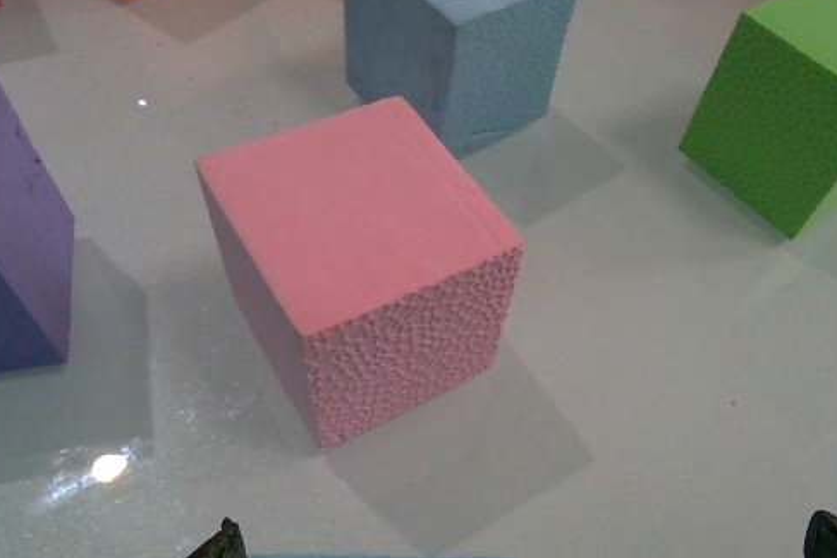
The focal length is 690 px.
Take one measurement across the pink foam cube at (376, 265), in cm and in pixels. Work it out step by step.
True span ≈ 8.4 cm
Edges: (306, 125), (441, 394)
Apparent span = √((441 - 306)² + (394 - 125)²) = 301 px
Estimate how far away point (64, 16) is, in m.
0.293
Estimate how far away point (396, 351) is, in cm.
17.2
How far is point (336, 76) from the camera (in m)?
0.288
